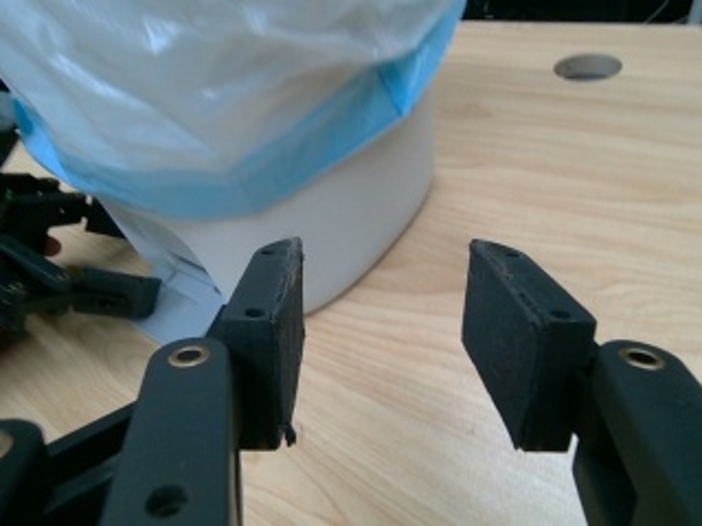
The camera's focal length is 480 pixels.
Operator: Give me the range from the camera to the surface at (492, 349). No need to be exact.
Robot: about 9 cm
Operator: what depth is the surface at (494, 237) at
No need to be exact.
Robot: about 27 cm
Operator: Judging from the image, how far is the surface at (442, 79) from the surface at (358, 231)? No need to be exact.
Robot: about 24 cm
